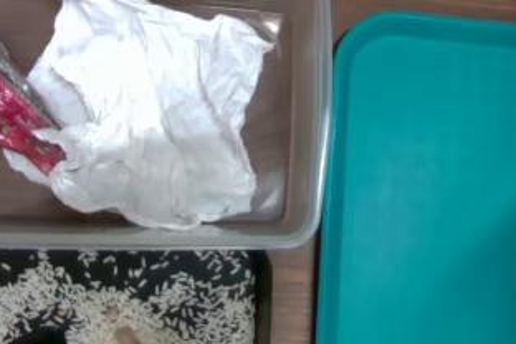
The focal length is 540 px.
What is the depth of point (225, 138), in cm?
38.3
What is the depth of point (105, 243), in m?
0.302
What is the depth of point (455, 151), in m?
0.421
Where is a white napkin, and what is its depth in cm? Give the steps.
Location: (143, 76)
Edge pixels: (31, 83), (239, 131)
Span in pixels = sqrt((239 - 31)^2 + (131 - 83)^2) = 213 px
Real span ≈ 14.6 cm
Depth = focal length * real span / span in pixels = 540 * 14.6 / 213 = 37.0 cm
